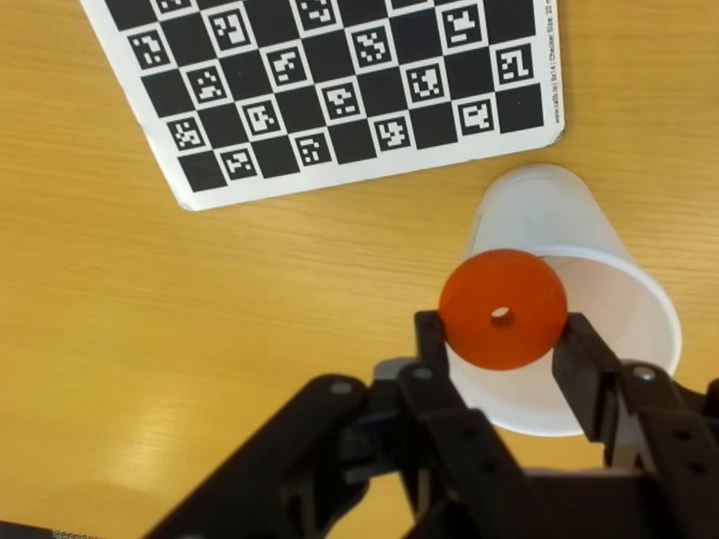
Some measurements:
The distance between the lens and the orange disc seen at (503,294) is 6.1 in.
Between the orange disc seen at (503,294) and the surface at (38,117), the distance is 11.1 in.
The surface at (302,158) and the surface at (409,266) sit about 3.5 in from each other.
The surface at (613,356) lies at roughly 5.2 in from the camera.
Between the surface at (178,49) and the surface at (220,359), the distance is 8.5 in.
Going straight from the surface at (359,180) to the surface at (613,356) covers 6.7 in.
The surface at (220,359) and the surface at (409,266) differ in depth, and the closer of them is the surface at (409,266).
